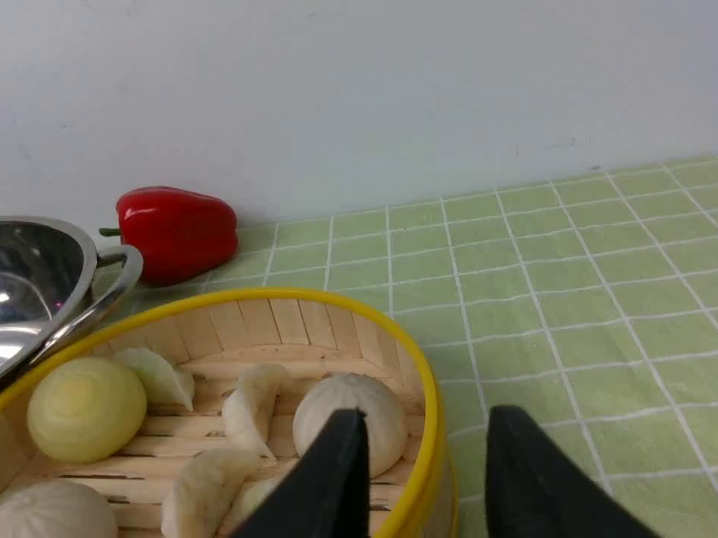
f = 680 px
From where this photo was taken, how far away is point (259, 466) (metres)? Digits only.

0.315

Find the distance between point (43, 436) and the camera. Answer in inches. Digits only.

13.0

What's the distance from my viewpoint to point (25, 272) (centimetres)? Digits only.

50.7

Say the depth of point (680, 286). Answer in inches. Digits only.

16.6

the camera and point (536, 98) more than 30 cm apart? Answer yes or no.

yes

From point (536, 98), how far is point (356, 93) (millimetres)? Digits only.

146

